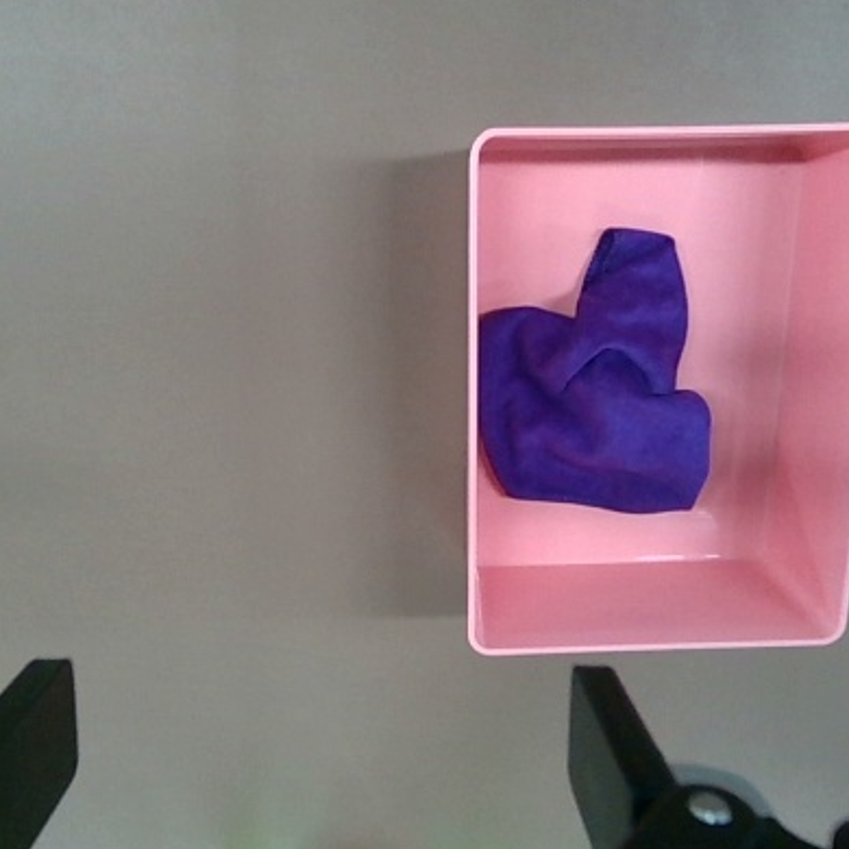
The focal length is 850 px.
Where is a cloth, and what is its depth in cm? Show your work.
Position in the image: (588, 397)
Opposite edges: (594, 249), (594, 506)
Span in the image = 506 − 249 = 257 px
Physical span ≈ 17.8 cm
Distance = focal length × physical span ÷ span in the image = 850 × 17.8 ÷ 257 = 58.9 cm
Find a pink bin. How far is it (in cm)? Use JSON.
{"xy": [665, 625], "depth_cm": 55.1}
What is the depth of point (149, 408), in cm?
59.2
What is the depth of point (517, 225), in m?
0.564
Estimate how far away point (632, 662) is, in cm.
64.8
